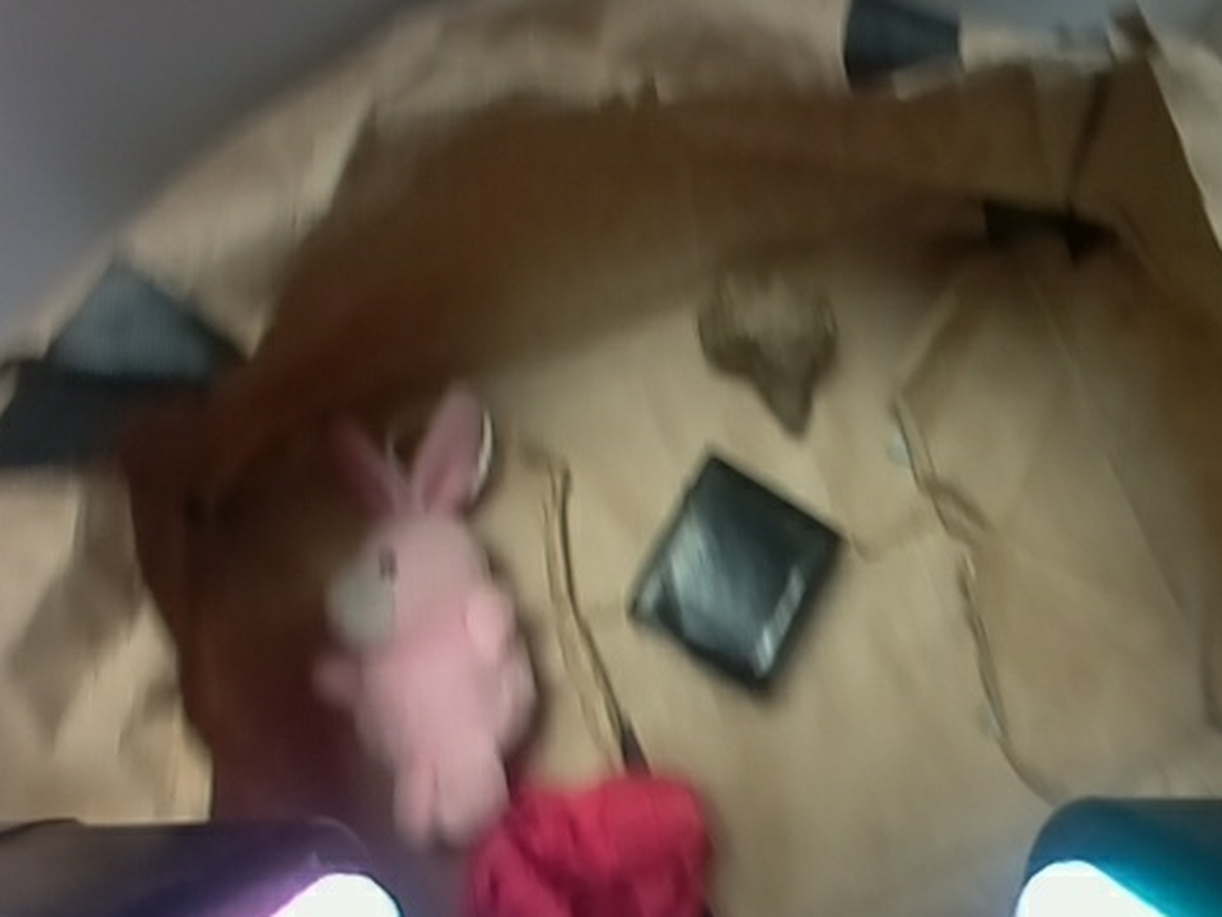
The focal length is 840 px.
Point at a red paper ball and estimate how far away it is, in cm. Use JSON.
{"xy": [599, 882], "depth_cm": 18.8}
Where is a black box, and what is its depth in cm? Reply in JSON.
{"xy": [734, 571], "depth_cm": 21.0}
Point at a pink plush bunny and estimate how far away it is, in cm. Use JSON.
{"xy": [428, 650], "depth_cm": 19.4}
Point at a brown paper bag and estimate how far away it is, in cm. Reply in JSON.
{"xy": [1182, 447], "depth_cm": 22.2}
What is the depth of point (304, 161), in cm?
15.3
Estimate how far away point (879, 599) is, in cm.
23.1
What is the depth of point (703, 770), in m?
0.23
